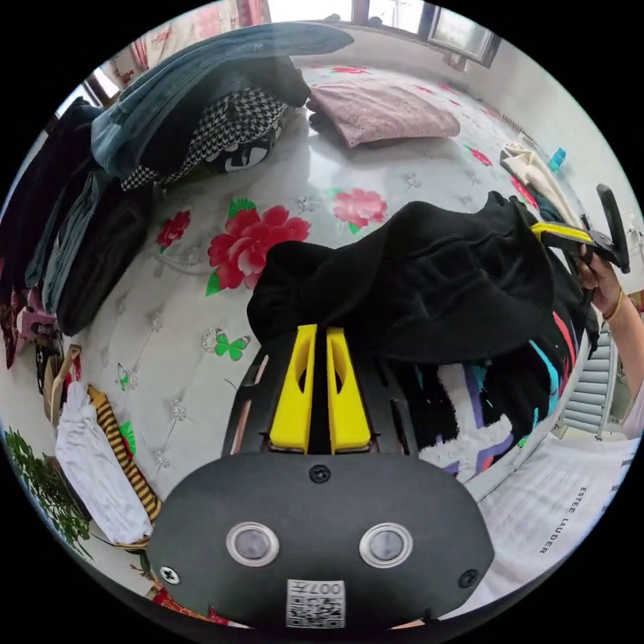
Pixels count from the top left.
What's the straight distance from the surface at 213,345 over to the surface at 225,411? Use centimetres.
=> 9.5
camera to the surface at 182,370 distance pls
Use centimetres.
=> 23.6
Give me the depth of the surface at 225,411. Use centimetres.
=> 22.8
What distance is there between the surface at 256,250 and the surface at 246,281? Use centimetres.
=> 5.0
